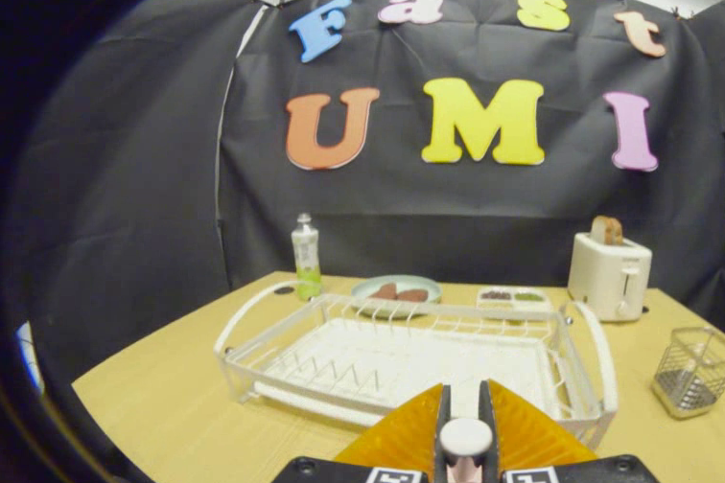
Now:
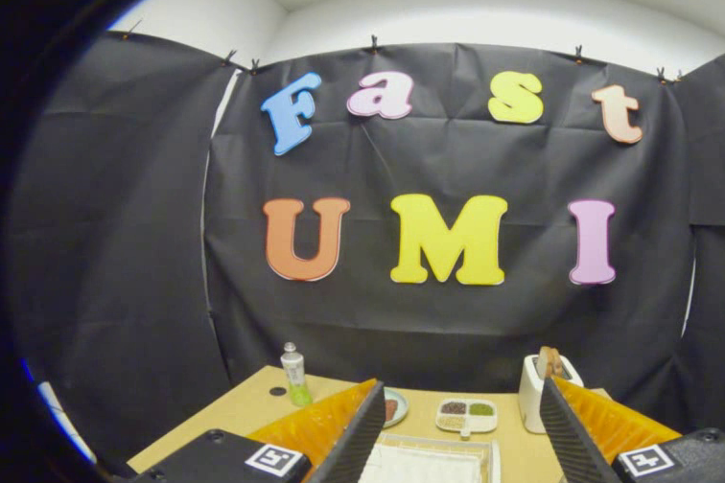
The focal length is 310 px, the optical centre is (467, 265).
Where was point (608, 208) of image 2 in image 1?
[643, 102]
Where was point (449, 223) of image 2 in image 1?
[484, 103]
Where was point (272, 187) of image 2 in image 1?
[298, 88]
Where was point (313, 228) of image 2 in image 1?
[339, 117]
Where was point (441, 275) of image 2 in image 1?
[476, 153]
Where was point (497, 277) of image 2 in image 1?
[536, 156]
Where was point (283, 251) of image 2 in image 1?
[304, 142]
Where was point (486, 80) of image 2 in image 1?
out of view
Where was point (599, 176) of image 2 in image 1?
[630, 79]
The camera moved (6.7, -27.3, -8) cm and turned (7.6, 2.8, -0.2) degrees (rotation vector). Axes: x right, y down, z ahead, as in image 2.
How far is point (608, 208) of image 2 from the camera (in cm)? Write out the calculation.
In image 1: (643, 102)
Lens distortion: too large to triangulate
Depth by eye ≈ 91.3 cm
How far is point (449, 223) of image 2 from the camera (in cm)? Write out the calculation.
In image 1: (484, 103)
Lens distortion: too large to triangulate
Depth by eye ≈ 91.2 cm
